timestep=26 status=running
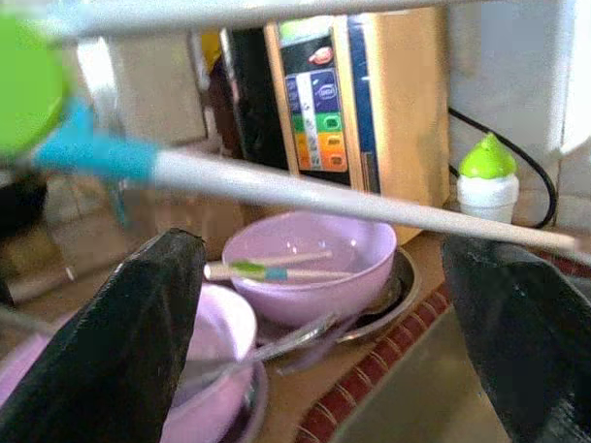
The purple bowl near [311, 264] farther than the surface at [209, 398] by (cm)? 15.0 cm.
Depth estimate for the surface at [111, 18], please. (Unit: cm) 6.7 cm.
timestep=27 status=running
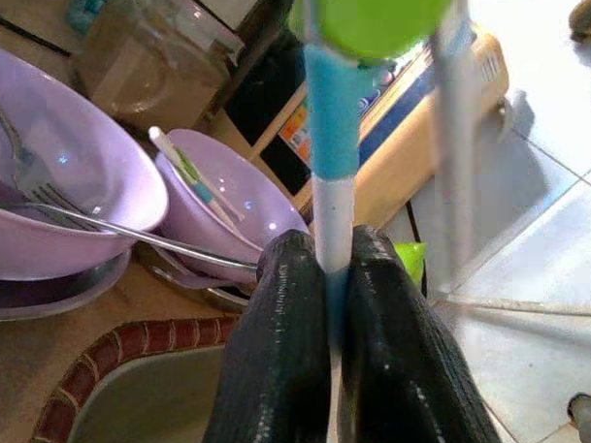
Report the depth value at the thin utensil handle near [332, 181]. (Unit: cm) 6.5 cm.
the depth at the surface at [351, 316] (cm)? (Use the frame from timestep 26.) 28.3 cm.
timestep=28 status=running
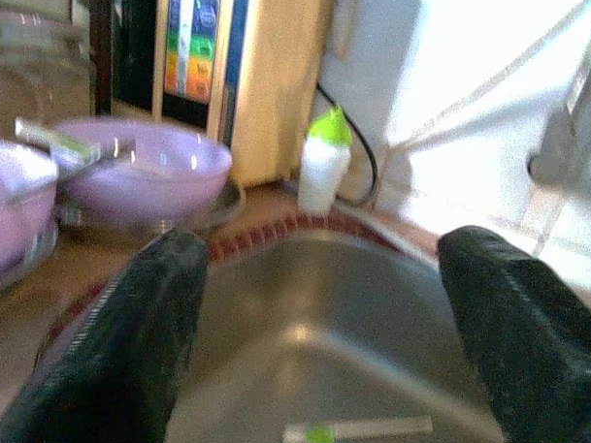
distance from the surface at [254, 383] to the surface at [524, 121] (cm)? 37.3 cm.
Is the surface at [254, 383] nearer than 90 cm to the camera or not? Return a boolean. True
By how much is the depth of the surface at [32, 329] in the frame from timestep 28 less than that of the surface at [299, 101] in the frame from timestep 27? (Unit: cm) 20.5 cm.
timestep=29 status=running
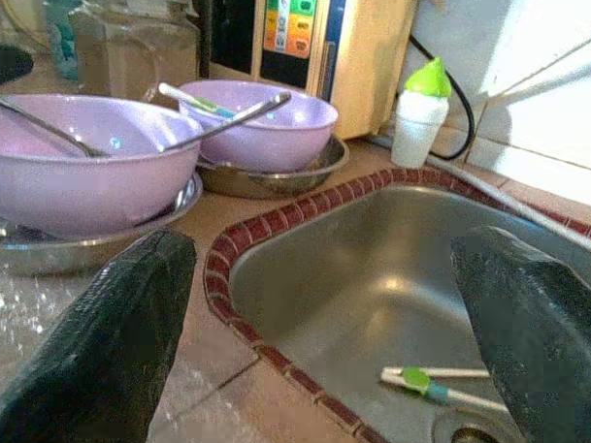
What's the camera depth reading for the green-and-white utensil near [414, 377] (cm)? 36.7 cm.
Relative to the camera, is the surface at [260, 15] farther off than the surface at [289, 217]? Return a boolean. True
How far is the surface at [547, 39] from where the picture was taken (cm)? 39.8 cm.
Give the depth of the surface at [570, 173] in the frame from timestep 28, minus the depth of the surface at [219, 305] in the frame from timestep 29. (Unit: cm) 17.0 cm.
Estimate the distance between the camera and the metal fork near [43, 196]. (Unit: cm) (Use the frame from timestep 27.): 20.6 cm.
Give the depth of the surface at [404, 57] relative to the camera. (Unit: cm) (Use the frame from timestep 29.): 48.6 cm.
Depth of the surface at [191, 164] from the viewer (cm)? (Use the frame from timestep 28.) 36.0 cm.
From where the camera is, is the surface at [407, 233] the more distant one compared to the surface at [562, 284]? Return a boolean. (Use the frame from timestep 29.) True
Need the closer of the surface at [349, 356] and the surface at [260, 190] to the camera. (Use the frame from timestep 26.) The surface at [260, 190].
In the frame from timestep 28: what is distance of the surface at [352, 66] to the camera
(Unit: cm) 46.9 cm.
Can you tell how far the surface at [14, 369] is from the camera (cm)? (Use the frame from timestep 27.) 15.7 cm.
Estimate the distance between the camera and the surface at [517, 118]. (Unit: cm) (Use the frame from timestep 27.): 44.1 cm.
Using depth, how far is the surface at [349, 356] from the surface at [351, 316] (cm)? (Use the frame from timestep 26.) 2.9 cm.
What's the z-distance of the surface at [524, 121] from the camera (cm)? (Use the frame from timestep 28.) 38.7 cm.
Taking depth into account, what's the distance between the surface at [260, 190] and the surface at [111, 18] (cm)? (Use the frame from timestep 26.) 3.9 cm.
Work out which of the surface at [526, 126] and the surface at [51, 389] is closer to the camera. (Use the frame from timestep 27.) The surface at [51, 389].
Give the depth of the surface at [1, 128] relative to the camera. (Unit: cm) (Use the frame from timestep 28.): 36.4 cm.
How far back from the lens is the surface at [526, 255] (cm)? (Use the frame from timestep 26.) 7.6 cm.
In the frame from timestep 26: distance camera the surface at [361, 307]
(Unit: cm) 28.3 cm.
